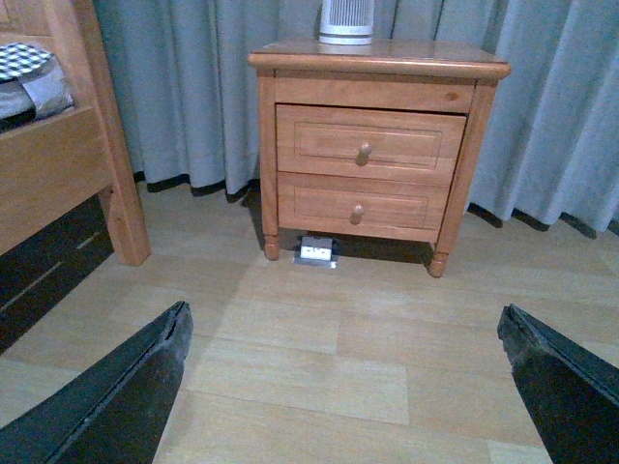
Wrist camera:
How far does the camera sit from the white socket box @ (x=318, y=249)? It's roughly 97.9cm from the lens.
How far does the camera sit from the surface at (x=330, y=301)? It's roughly 86.1cm from the lens.
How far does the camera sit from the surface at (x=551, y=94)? It's roughly 95.6cm from the lens.
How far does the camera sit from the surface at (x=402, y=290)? It's roughly 89.5cm from the lens.
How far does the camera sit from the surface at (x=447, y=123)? It's roughly 73.6cm from the lens.
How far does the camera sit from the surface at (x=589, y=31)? It's roughly 87.6cm from the lens.
